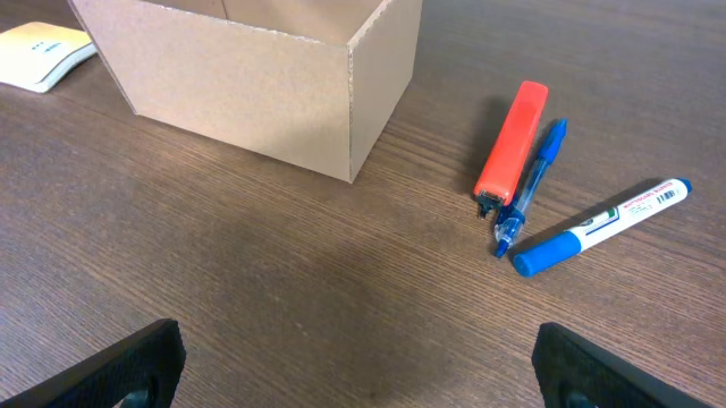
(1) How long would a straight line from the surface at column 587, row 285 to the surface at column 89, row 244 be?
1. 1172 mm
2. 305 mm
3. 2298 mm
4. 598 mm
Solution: 2.
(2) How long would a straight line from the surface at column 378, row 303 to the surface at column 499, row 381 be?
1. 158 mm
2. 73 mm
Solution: 2.
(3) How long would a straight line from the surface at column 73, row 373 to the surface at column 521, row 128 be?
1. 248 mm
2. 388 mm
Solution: 1.
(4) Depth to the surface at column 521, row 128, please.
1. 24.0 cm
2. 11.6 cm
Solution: 1.
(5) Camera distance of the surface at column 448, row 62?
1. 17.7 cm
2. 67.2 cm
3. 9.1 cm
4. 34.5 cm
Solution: 4.
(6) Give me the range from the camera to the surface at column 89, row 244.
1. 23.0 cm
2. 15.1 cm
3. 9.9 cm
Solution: 1.
